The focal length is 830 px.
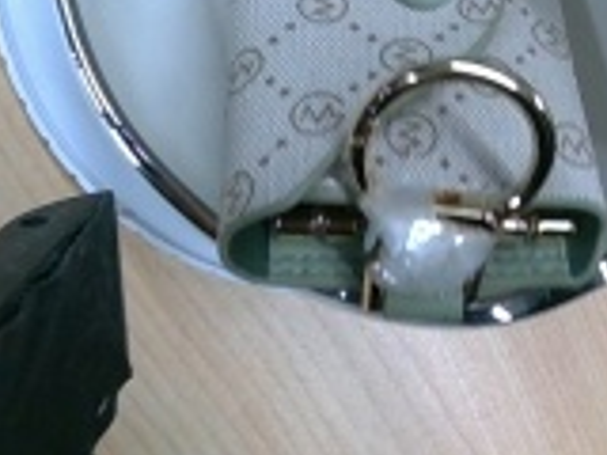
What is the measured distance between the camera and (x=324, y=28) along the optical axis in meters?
0.129

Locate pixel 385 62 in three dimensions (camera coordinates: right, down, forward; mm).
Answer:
(13, -25, 124)

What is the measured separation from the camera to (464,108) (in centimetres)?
11.8

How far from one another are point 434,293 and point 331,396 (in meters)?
0.109

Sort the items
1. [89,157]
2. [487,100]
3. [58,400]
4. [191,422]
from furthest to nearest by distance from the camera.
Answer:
[191,422]
[89,157]
[487,100]
[58,400]

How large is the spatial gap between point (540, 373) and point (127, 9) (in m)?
0.160

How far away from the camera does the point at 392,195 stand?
0.384ft

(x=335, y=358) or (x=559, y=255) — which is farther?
(x=335, y=358)

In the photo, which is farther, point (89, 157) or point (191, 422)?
point (191, 422)

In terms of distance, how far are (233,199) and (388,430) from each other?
12.8 cm

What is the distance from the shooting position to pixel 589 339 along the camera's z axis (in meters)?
0.241

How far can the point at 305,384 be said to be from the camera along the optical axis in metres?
0.226

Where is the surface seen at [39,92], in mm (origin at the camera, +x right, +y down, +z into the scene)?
(-59, -31, 190)

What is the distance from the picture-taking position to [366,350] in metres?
0.228

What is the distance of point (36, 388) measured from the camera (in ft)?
0.255

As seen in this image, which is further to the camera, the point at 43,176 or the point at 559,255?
the point at 43,176

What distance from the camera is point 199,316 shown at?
8.59 inches

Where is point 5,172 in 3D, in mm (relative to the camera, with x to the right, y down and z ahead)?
(-71, -14, 204)

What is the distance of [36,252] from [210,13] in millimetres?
90

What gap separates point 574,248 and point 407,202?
0.030m

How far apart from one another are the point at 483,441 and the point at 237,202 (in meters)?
0.146

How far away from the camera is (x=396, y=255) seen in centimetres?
12.0

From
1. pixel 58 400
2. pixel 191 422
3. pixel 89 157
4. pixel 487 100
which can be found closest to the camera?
pixel 58 400
